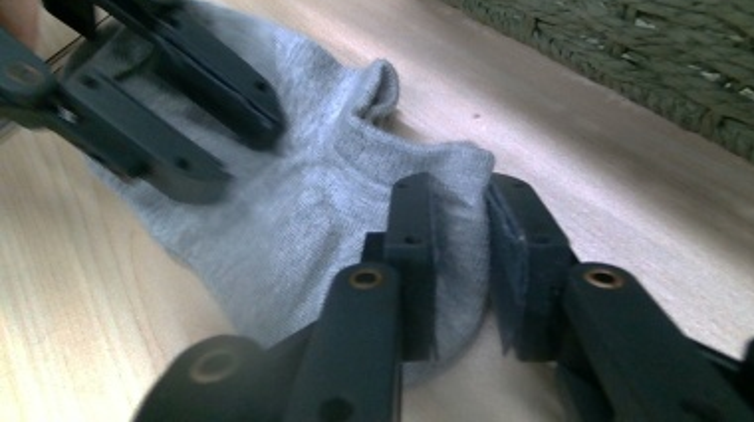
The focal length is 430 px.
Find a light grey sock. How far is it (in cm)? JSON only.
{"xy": [266, 242], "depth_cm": 10.6}
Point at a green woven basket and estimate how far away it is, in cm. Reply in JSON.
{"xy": [699, 26], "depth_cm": 9.1}
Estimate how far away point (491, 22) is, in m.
0.14
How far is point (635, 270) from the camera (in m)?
0.10
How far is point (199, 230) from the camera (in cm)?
11.8
